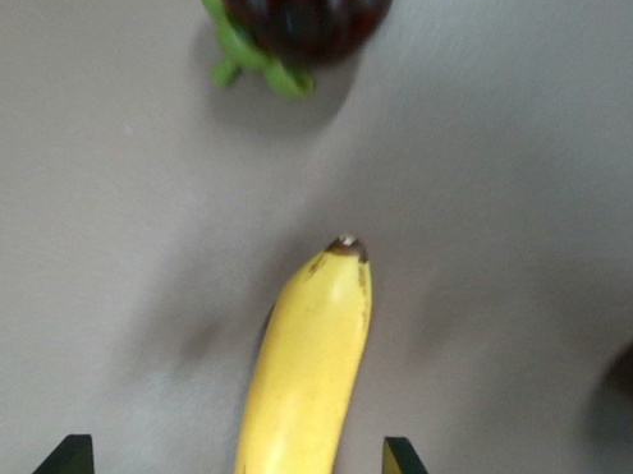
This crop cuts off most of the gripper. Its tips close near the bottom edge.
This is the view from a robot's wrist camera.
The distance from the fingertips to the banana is 31 mm.
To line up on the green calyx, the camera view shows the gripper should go up.
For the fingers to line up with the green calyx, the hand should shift 2 mm right.
